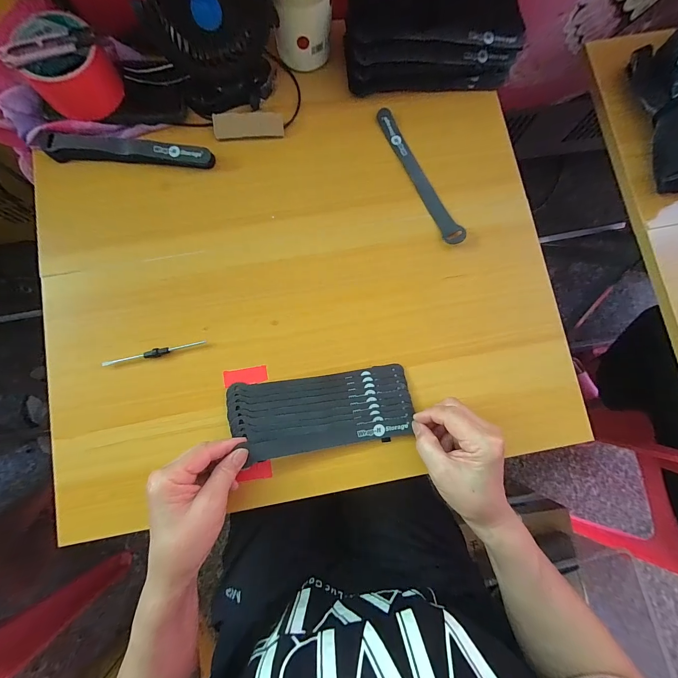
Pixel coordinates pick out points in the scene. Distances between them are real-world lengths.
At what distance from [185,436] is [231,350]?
4.39 inches

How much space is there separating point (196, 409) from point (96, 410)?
109 millimetres

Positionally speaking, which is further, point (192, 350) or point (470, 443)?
point (192, 350)

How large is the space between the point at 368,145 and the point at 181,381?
0.372m

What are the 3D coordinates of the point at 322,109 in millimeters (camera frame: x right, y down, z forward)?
(-22, -296, 392)

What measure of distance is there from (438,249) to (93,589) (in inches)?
37.21

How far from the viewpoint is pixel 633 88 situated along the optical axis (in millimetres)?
428

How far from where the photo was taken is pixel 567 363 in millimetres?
358

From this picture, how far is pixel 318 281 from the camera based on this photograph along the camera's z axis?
363 mm

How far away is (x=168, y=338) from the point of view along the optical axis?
0.344m

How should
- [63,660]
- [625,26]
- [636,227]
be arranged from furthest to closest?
[63,660] > [625,26] > [636,227]

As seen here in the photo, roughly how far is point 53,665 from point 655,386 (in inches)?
62.34

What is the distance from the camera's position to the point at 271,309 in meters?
0.355

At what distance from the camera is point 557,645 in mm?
274

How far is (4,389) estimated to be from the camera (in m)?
0.859

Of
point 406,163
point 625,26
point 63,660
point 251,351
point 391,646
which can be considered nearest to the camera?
point 391,646

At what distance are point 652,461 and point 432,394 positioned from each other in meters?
0.549

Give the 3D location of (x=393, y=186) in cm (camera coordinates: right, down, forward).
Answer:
(6.8, -19.1, 38.0)

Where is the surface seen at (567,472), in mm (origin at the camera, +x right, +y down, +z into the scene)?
(678, 396, 898)

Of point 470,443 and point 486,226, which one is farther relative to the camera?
point 486,226

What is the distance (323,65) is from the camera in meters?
0.399

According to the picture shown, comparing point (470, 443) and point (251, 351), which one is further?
point (251, 351)

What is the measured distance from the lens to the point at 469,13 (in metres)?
0.338
